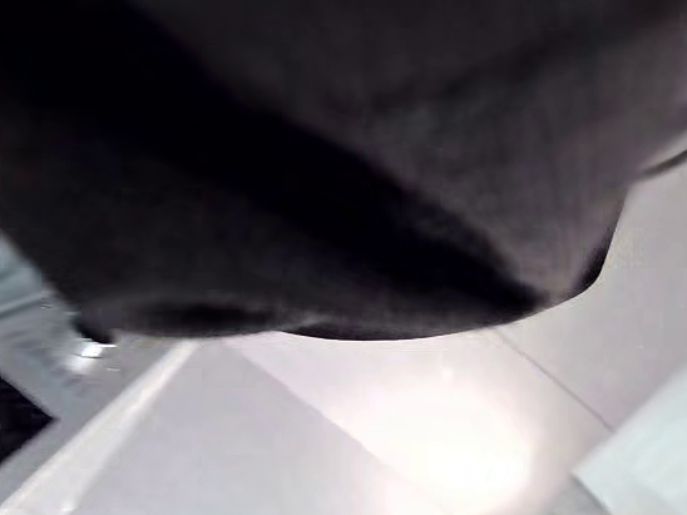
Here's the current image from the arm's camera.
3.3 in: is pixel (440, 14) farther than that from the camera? No.
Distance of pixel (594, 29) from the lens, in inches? 2.6 in.
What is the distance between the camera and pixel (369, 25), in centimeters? 6.0 cm.
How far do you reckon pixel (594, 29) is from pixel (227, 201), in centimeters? 7.5 cm.
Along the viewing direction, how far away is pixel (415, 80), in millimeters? 67 mm.
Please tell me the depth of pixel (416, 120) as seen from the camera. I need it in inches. 2.8 in.
